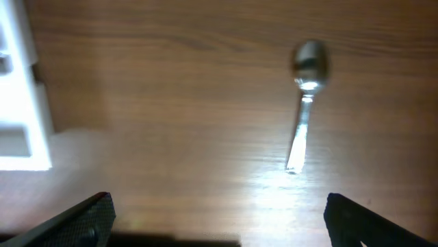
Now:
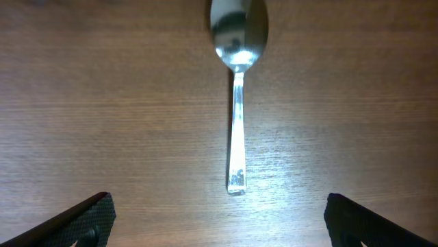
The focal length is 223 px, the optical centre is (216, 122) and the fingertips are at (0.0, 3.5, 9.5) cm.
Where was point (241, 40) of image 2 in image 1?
[313, 75]
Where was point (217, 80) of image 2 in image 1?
[290, 97]
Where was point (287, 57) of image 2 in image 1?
[338, 86]
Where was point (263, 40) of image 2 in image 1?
[323, 76]
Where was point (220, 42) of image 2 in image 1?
[300, 75]
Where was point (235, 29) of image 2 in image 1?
[310, 69]
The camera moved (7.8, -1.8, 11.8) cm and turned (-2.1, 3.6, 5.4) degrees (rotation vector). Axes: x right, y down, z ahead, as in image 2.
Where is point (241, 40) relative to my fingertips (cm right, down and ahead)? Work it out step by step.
Match in image 1: (313, 75)
Lens distortion: small
With the camera's turn undone = (313, 75) rotated by (2.1, -3.6, -5.4) degrees = (292, 59)
Disparity in x = 292 − 241 = 51 px
Pixels from centre = 292 − 216 = 76 px
Depth = (focal length × move right − pixels from centre × move ahead) ÷ disparity = (223 × 7.8 − 76 × 11.8) ÷ 51 = (1739.4 − 896.8) ÷ 51 = 842.6 ÷ 51 = 16.5 cm
Right of the camera = (x − centre x) × depth ÷ focal length = (241 − 216) × 16.5 ÷ 223 = 1.8 cm
Down from the camera = (y − centre y) × depth ÷ focal length = (40 − 122) × 16.5 ÷ 223 = -6.1 cm
From the fingertips = (right, down, depth) − fingertips = (1.8, -6.1, 16.5) − (0.0, 3.5, 9.5) = (1.8, -9.6, 7.0) cm
Between the fingers? no
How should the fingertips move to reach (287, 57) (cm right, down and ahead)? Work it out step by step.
Match in image 1: (338, 86)
Lens distortion: small
With the camera's turn undone = (338, 86) rotated by (2.1, -3.6, -5.4) degrees = (317, 68)
Disparity in x = 317 − 287 = 30 px
Pixels from centre = 317 − 216 = 101 px
Depth = (focal length × move right − pixels from centre × move ahead) ÷ disparity = (223 × 7.8 − 101 × 11.8) ÷ 30 = (1739.4 − 1191.8) ÷ 30 = 547.6 ÷ 30 = 18.3 cm
Right of the camera = (x − centre x) × depth ÷ focal length = (287 − 216) × 18.3 ÷ 223 = 5.8 cm
Down from the camera = (y − centre y) × depth ÷ focal length = (57 − 122) × 18.3 ÷ 223 = -5.3 cm
From the fingertips = (right, down, depth) − fingertips = (5.8, -5.3, 18.3) − (0.0, 3.5, 9.5) = (5.8, -8.8, 8.8) cm
Between the fingers? no
